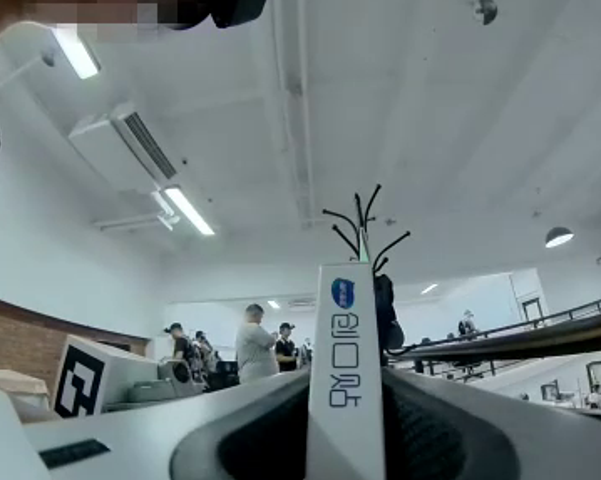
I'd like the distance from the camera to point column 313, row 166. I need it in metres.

4.04 metres

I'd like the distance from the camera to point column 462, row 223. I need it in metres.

4.92 metres

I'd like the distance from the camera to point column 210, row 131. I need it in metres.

3.29 metres

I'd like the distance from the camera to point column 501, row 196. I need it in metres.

4.43 metres

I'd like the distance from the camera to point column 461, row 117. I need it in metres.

3.08 metres

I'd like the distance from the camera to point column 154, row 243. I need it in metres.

5.24 metres

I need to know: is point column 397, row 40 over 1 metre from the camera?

yes

